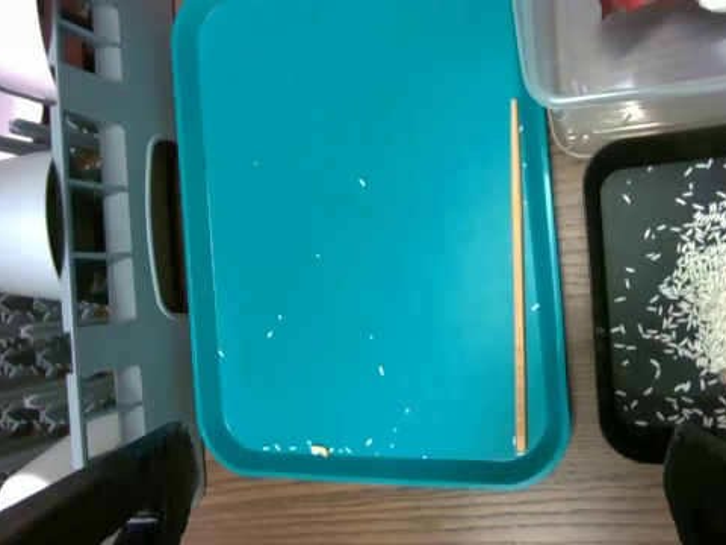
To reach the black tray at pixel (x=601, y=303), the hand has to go right.
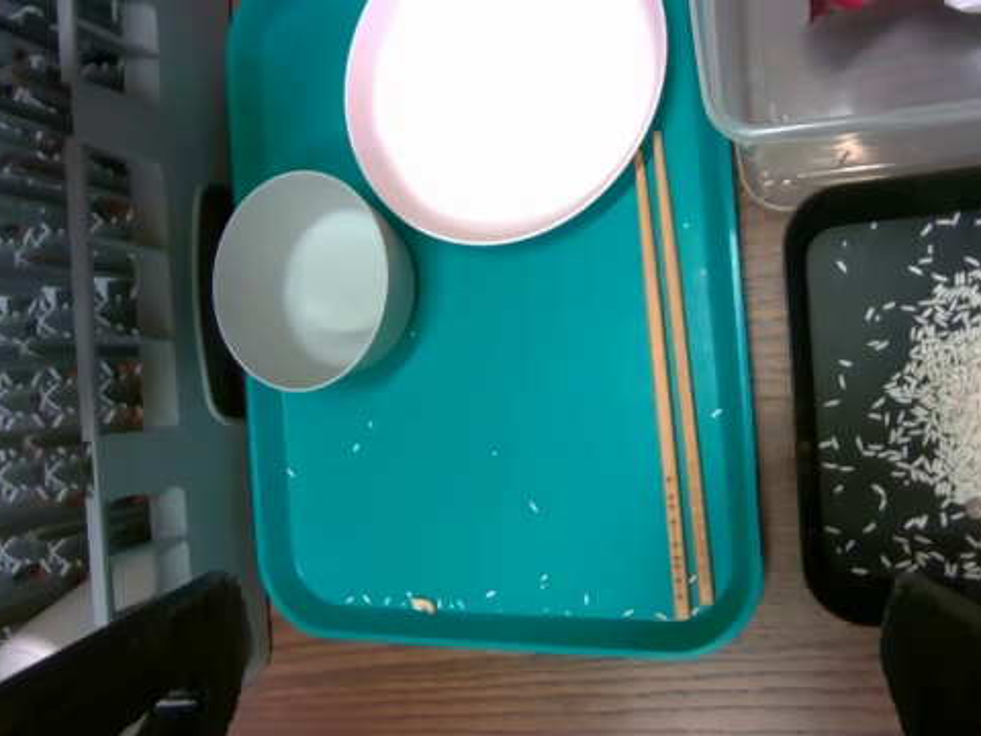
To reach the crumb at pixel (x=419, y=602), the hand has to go left.
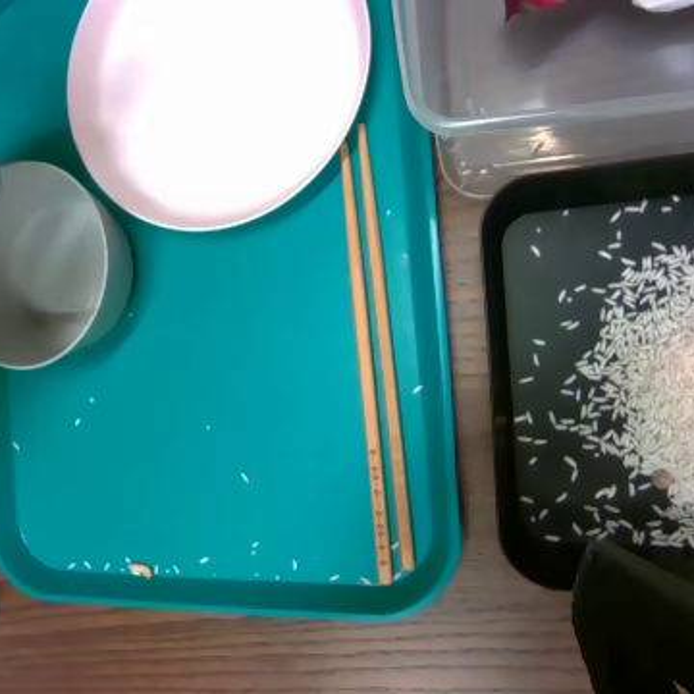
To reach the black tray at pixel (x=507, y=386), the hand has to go right.
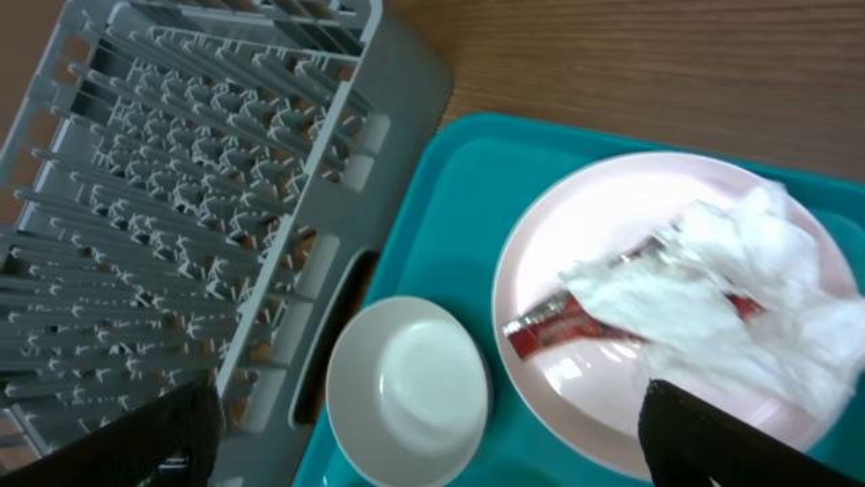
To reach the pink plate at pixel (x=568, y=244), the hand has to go right.
